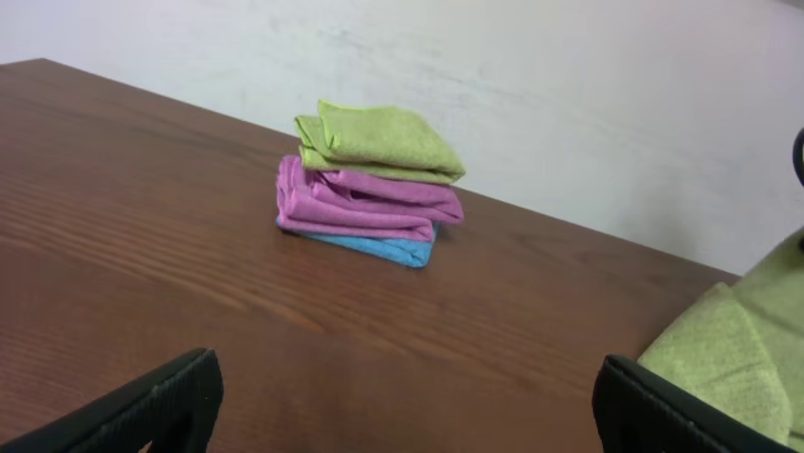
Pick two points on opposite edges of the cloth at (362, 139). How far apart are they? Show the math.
Physical size: about 15.2 cm
Endpoints: (299, 134), (452, 148)
Size in pixels = sqrt((452 - 299)^2 + (148 - 134)^2) = 154 px
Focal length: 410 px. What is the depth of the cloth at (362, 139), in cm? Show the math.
Depth = focal length * physical size / size in pixels = 410 * 15.2 / 154 = 40.5 cm
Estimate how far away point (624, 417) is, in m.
0.083
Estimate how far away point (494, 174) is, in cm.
63.9
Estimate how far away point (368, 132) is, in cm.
39.6
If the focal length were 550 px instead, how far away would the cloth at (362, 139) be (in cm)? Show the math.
Depth = focal length * physical size / size in pixels = 550 * 15.2 / 154 = 54.3 cm
